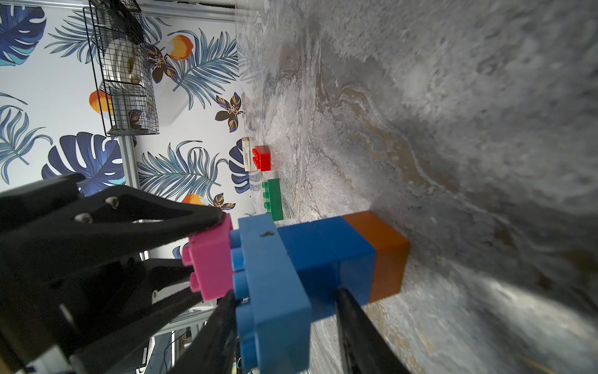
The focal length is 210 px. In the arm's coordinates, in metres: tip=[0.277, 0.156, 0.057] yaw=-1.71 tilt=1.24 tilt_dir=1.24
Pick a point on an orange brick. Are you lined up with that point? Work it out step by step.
Orange brick: pixel (386, 256)
Where the gripper would land, going straight down: (392, 273)
Gap right in the image ≈ 0.008 m, ignoring height (the point only appears left of the landing spot because of the viewpoint)
Gap up in the image ≈ 0.018 m
Image right, in the arm's axes = (cos(yaw), sin(yaw)) = (cos(-1.71), sin(-1.71)) = (-0.139, -0.990)
Image up, in the arm's axes = (-sin(yaw), cos(yaw)) = (0.990, -0.139)
Move = gap right × image right + gap up × image up = 0.008 × (-0.139, -0.990) + 0.018 × (0.990, -0.139) = (0.017, -0.010) m
Goal = tip + move = (0.277, 0.156) + (0.017, -0.010) = (0.294, 0.146) m
Length of the move = √(0.017² + (-0.010)²) = 0.01972 m
Lined up (within 0.02 m)? 0.01972 < 0.02, so yes
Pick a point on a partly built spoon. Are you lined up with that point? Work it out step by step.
Partly built spoon: pixel (326, 258)
Where the gripper would land, going straight down: (392, 273)
Gap right in the image ≈ 0.004 m
Gap up in the image ≈ 0.021 m
Image right, in the arm's axes = (cos(yaw), sin(yaw)) = (cos(-1.71), sin(-1.71)) = (-0.139, -0.990)
Image up, in the arm's axes = (-sin(yaw), cos(yaw)) = (0.990, -0.139)
Move = gap right × image right + gap up × image up = 0.004 × (-0.139, -0.990) + 0.021 × (0.990, -0.139) = (0.020, -0.007) m
Goal = tip + move = (0.277, 0.156) + (0.020, -0.007) = (0.297, 0.149) m
Length of the move = √(0.020² + (-0.007)²) = 0.021 m
Lined up (within 0.02 m)? 0.021 ≥ 0.02, so no
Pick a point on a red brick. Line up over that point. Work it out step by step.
Red brick: pixel (262, 158)
Where the gripper would land, going straight down: (392, 273)
Gap right in the image ≈ -0.287 m
Gap up in the image ≈ 0.011 m
Image right, in the arm's axes = (cos(yaw), sin(yaw)) = (cos(-1.71), sin(-1.71)) = (-0.139, -0.990)
Image up, in the arm's axes = (-sin(yaw), cos(yaw)) = (0.990, -0.139)
Move = gap right × image right + gap up × image up = -0.287 × (-0.139, -0.990) + 0.011 × (0.990, -0.139) = (0.051, 0.283) m
Goal = tip + move = (0.277, 0.156) + (0.051, 0.283) = (0.328, 0.439) m
Length of the move = √(0.051² + 0.283²) = 0.288 m
Already lined up (within 0.02 m)? 0.288 ≥ 0.02, so no
